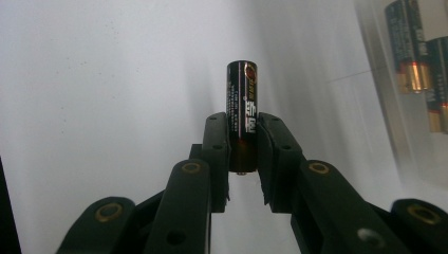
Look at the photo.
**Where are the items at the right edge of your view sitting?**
In a clear plastic container

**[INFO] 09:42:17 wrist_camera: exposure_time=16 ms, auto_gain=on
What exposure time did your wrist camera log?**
16 ms

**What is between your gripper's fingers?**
A black cylindrical battery

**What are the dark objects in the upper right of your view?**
They are batteries with black and copper-coloured casings.

**Give me the longest visible dimension of the battery at pixel x=241, y=112. (in centimeters) Say it as you would aloud.**
Five centimetres.

